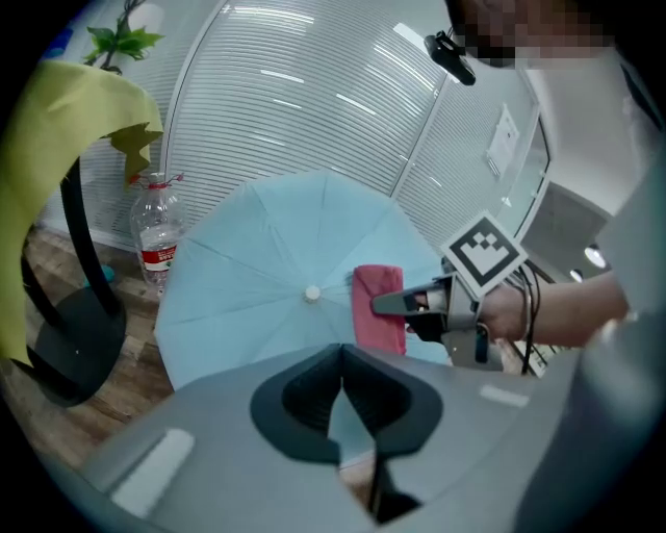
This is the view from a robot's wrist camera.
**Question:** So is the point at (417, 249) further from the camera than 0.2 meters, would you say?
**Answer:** Yes

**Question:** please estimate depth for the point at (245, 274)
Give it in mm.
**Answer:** Close to 246 millimeters.

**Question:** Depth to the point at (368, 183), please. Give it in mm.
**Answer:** Its depth is about 719 millimeters.

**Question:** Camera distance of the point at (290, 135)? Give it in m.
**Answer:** Its depth is about 0.519 meters.

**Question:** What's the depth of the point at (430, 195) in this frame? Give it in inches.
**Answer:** 31.6 inches or so.

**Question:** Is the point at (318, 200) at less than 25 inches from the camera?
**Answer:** Yes

